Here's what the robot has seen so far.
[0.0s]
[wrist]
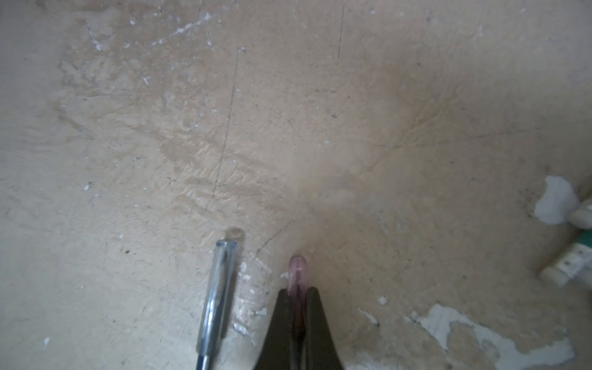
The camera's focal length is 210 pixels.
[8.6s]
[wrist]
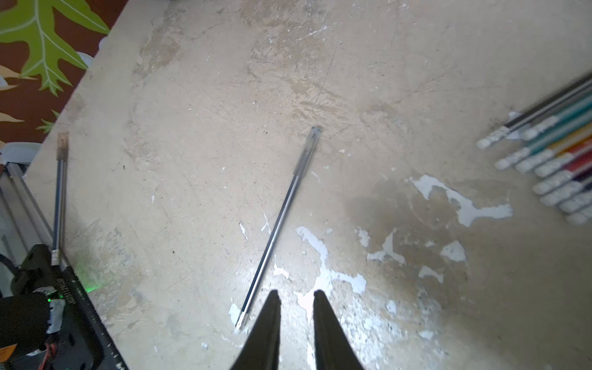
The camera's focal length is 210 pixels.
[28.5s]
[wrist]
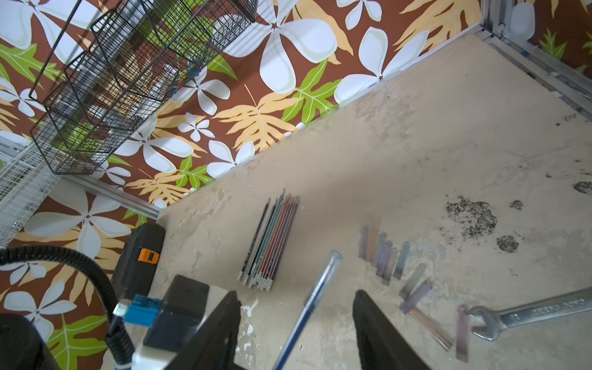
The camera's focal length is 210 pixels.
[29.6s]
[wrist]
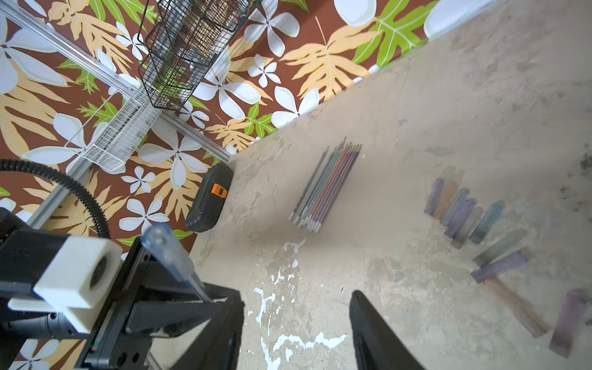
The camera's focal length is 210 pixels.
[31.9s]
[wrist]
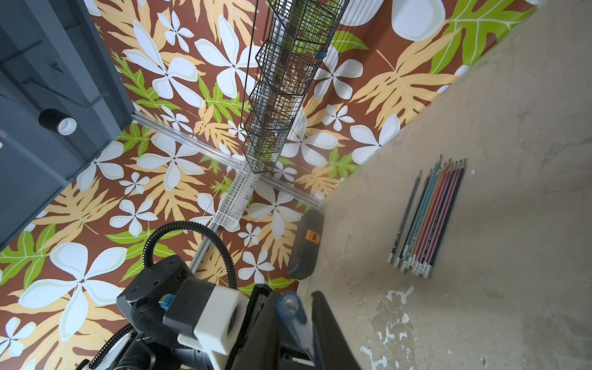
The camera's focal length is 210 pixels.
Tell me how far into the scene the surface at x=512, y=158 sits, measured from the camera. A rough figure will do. ~27 cm
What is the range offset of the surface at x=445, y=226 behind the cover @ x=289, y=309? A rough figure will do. ~24 cm
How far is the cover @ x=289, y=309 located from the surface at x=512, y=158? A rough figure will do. ~35 cm
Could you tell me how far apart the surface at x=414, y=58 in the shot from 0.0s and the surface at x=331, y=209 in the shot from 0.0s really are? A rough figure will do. ~8 cm
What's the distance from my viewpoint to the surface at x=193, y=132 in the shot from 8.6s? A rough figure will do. ~26 cm
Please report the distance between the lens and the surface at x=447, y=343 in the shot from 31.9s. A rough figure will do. ~26 cm
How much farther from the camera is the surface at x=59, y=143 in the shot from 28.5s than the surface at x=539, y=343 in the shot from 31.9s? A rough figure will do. 37 cm
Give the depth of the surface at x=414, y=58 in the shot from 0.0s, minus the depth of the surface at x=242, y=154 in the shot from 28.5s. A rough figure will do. -59 cm
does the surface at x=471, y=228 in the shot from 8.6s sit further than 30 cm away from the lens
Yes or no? No
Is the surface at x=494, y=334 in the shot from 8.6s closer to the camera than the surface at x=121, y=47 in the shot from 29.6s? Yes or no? Yes
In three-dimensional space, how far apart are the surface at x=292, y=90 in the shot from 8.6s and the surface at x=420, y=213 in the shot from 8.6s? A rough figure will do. ~16 cm
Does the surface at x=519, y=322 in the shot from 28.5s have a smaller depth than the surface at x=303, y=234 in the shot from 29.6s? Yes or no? Yes
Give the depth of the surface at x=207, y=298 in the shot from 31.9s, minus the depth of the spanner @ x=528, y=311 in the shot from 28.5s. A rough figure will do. -6 cm
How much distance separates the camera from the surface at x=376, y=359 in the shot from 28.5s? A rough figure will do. ~7 cm
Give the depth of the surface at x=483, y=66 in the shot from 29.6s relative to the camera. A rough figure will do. ~32 cm
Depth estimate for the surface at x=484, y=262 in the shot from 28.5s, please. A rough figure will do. ~25 cm
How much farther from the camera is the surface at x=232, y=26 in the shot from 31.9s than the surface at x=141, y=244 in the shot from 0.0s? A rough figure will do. 41 cm
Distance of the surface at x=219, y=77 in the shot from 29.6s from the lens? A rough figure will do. ~66 cm
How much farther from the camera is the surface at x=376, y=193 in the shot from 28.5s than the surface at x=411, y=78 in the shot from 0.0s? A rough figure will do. 26 cm
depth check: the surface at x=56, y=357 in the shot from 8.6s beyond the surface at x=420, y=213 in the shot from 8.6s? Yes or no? Yes
